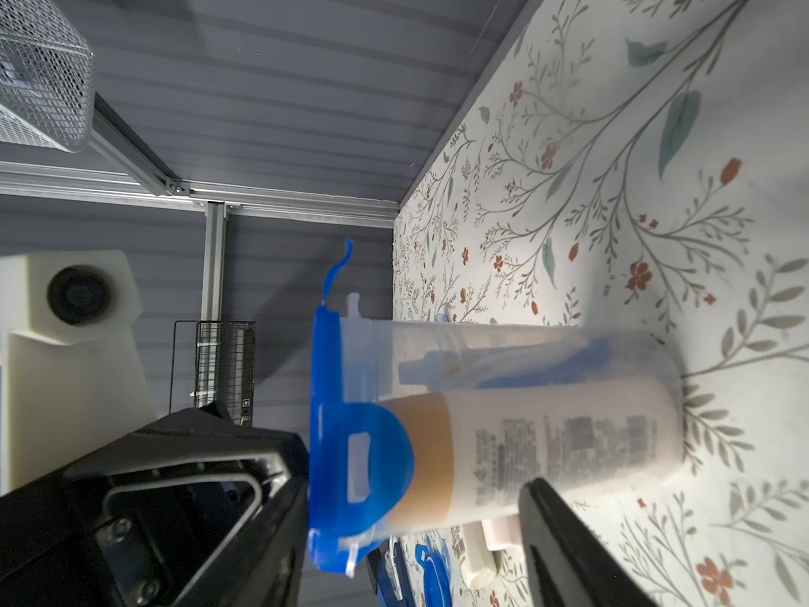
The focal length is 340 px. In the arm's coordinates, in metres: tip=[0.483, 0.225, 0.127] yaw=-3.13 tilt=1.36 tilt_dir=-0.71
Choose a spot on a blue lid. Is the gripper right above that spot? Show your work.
Blue lid: pixel (341, 518)
Spot straight below the gripper: (422, 497)
Error right in the picture ≈ -0.003 m
Error up in the picture ≈ -0.004 m
Picture right, in the arm's axes = (cos(yaw), sin(yaw)) = (cos(-3.13), sin(-3.13)) = (-1.000, -0.012)
Picture up, in the arm's axes = (-sin(yaw), cos(yaw)) = (0.012, -1.000)
Move = error right × picture right + error up × picture up = -0.003 × (-1.000, -0.012) + (-0.004) × (0.012, -1.000) = (0.003, 0.004) m
Target = tip + move = (0.483, 0.225) + (0.003, 0.004) = (0.486, 0.229) m
Distance to move = √(0.003² + 0.004²) = 0.005 m
Lined up (within 0.02 m)? 0.005 < 0.02, so yes
